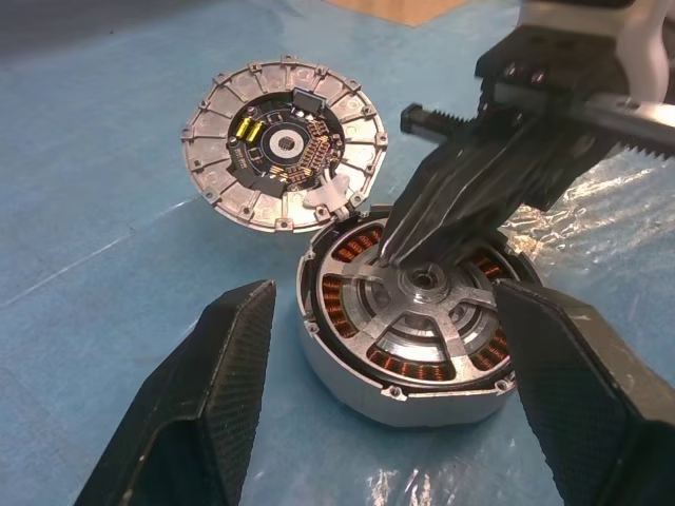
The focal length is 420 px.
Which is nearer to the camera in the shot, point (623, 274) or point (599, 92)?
point (599, 92)

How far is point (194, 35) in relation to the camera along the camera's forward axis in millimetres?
387

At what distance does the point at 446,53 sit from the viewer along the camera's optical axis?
0.436 m

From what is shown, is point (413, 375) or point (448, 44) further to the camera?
point (448, 44)

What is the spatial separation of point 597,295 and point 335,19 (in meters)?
0.399

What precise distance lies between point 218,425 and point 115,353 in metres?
0.123

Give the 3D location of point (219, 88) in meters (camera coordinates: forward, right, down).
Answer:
(0.183, -0.052, -0.074)

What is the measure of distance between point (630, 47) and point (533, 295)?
106 millimetres

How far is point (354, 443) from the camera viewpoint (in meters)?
0.153

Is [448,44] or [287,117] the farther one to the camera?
[448,44]

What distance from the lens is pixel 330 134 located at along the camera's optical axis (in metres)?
0.193

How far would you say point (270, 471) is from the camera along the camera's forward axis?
14.3cm

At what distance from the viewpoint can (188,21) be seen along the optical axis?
409mm

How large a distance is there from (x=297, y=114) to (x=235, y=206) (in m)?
0.057

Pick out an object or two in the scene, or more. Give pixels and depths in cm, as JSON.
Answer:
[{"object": "motor housing", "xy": [349, 364], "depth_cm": 14.5}, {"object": "spoked rotor", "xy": [422, 307], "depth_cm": 15.6}, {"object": "lid", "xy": [278, 141], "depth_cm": 18.6}]

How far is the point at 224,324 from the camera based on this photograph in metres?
0.078

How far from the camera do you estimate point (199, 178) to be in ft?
0.554

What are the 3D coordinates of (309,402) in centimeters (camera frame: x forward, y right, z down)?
(16.2, -1.1, 5.7)
